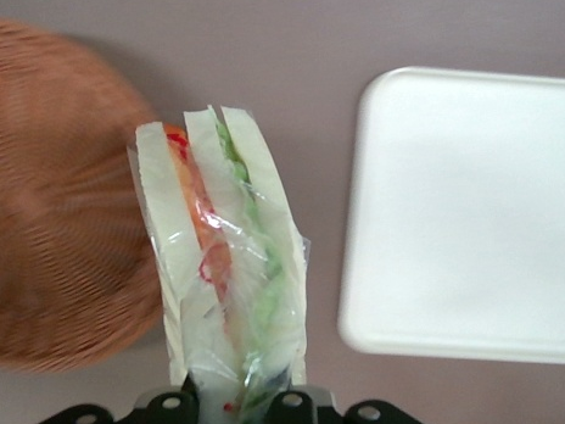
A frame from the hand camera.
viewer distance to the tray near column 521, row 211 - 16.2 inches
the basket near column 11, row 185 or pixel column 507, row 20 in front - Pixel column 507, row 20
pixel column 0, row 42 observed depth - 13.7 inches
